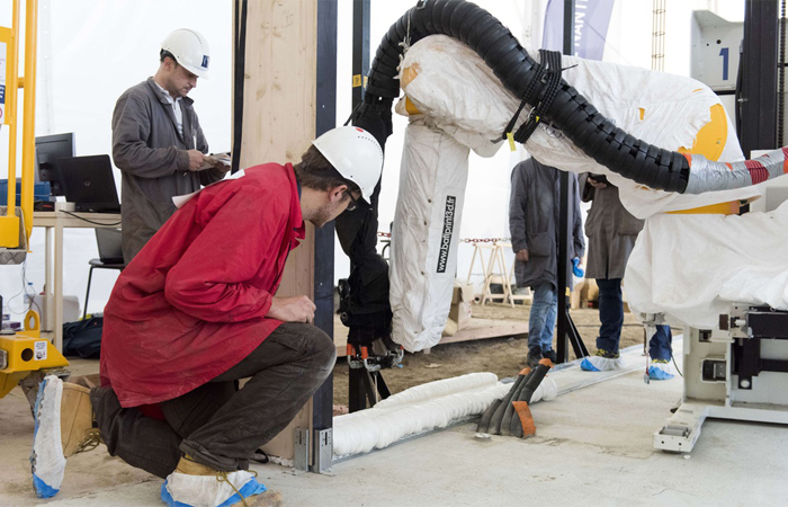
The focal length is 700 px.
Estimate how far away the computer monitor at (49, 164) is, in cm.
424.2
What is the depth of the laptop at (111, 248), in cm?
505.1
